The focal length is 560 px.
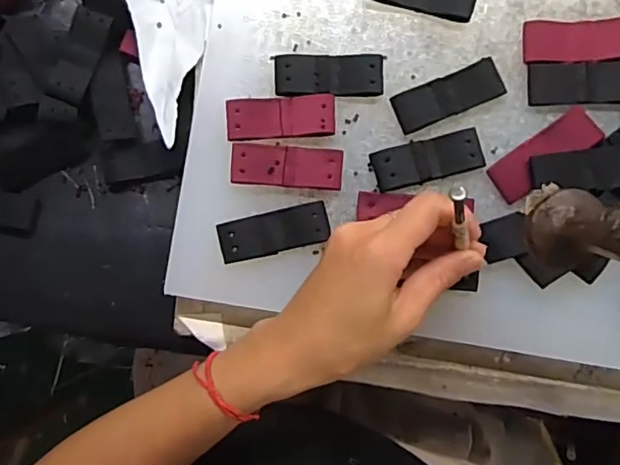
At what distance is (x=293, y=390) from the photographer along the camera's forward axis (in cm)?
28.9

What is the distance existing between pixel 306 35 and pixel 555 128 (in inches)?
6.38

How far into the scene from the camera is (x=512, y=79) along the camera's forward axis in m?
0.351

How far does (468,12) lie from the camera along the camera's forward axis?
35.1cm

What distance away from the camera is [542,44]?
1.134 ft

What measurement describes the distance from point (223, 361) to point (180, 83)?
0.623 feet

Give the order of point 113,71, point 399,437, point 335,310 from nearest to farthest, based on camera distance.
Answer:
point 335,310
point 113,71
point 399,437

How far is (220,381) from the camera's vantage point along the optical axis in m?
0.298

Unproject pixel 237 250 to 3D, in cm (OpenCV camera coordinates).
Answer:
(-4.5, 1.1, 34.0)

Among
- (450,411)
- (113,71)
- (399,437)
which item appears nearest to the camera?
(113,71)

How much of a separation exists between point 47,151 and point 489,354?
332 millimetres

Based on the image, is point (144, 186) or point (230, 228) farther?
point (144, 186)

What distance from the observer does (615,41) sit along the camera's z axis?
1.141 feet

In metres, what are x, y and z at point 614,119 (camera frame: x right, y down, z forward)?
(0.184, -0.068, 0.349)

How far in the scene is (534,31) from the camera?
34.6cm

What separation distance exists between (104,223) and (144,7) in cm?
15.4

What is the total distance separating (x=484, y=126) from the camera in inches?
13.84

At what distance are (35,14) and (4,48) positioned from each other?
0.119 ft

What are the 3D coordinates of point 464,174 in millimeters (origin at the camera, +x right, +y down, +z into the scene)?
(95, -36, 350)

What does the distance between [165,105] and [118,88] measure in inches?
1.50

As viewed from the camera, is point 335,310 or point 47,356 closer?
point 335,310

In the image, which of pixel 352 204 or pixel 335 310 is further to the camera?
pixel 352 204

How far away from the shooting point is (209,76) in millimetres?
351
